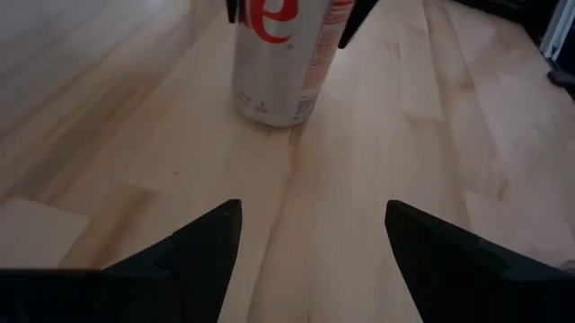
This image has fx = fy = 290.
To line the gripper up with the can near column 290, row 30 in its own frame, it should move 0.4 in to the left and 2.8 in up.
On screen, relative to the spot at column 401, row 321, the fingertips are higher.
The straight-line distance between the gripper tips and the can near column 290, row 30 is 4.2 in.
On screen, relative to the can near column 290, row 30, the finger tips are lower.
